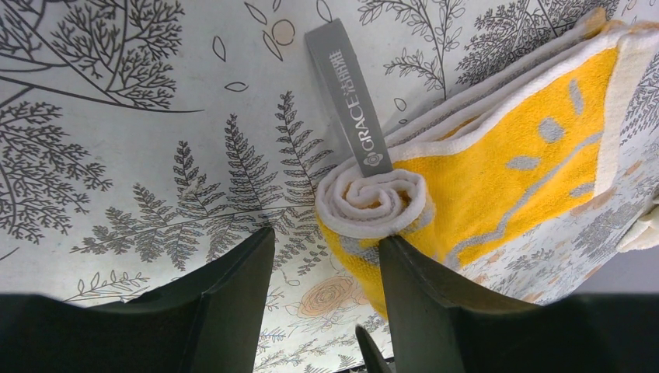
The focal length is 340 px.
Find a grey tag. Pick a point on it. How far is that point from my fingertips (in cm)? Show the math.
Where the fingertips would meet: pixel (325, 233), depth: about 14.9 cm
Grey tag: pixel (346, 93), depth: about 11.8 cm
Forward = object depth - fingertip depth = 11.8 - 14.9 = -3.1 cm
Right of the fingertips: about 0.8 cm
Down from the fingertips: about -5.4 cm
Straight-line distance = sqrt(forward^2 + right^2 + down^2) = sqrt((-3.1)^2 + 0.8^2 + (-5.4)^2) = 6.3 cm
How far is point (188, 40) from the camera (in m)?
0.089
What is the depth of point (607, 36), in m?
0.144
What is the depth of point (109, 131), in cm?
9.4
